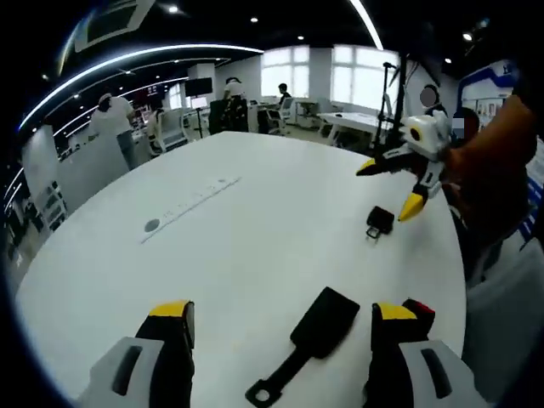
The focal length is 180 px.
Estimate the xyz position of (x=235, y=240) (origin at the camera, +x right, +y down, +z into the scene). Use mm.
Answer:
(-78, 38, 292)

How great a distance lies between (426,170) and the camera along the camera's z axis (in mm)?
217

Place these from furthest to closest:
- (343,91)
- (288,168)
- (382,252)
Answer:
(343,91) > (288,168) > (382,252)

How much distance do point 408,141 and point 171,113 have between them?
268.9 cm

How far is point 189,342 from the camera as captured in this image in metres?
0.07

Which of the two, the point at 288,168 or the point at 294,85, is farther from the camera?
the point at 294,85

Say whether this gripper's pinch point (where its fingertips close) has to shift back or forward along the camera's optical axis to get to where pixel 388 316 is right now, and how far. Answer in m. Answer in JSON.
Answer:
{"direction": "back", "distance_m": 0.042}

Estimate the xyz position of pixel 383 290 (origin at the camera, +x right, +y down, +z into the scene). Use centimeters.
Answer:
(14.6, 10.4, 21.2)

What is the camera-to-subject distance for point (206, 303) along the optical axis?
20.2 cm

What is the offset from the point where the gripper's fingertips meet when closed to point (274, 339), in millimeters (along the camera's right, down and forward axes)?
(-11, 80, 54)

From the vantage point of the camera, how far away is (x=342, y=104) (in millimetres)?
3420

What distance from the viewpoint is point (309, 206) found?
36.5cm

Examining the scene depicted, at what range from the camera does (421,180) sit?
21.5 centimetres

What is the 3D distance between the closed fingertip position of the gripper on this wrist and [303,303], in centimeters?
10.7

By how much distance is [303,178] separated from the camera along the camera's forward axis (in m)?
0.46

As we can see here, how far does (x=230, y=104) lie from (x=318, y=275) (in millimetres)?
2810

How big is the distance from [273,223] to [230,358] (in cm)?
23.3

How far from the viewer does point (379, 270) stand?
0.784 feet

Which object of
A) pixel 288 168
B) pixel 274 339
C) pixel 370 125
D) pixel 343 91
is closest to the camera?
pixel 274 339

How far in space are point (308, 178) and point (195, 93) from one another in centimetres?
351.0

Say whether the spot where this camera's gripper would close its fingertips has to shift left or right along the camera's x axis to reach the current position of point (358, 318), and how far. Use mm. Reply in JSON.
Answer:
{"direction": "right", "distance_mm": 92}

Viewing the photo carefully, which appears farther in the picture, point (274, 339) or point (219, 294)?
point (219, 294)

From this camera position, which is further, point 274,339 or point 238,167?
point 238,167

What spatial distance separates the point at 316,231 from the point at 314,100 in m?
4.53

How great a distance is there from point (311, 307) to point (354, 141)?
8.389 ft

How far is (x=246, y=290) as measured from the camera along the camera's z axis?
22.1cm

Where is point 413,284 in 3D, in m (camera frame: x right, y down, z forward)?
(0.206, 0.104, 0.211)
